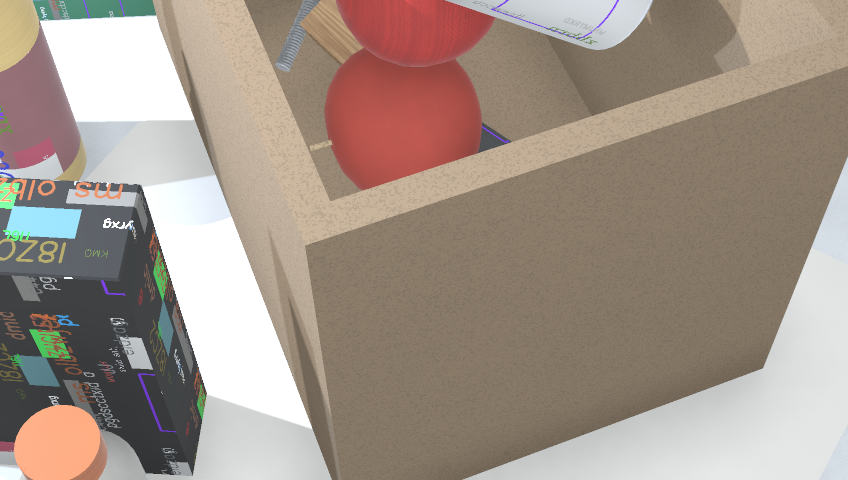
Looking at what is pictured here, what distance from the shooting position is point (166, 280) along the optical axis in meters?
0.553

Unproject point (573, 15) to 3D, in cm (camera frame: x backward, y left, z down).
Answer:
(-53.9, -5.6, -8.5)

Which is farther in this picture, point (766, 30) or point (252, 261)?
point (252, 261)

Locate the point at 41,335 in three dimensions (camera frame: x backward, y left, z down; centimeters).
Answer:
(-52.2, 14.0, 3.5)

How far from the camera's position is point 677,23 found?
0.586 metres

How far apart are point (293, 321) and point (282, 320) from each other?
5.1cm

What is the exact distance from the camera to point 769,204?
0.519 meters

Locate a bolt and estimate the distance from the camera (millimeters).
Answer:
(294, 37), 690 millimeters

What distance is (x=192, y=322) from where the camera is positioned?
2.182 ft

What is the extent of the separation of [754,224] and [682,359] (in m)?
0.097

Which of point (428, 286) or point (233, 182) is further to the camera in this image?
point (233, 182)

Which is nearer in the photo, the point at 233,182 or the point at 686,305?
the point at 686,305

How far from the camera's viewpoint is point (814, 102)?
0.471 metres

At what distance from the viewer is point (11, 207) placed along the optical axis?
0.501 meters

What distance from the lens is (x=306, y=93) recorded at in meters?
0.734

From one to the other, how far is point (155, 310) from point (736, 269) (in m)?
0.223

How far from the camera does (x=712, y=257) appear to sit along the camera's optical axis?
1.759 ft

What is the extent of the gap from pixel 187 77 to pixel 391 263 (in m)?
0.263
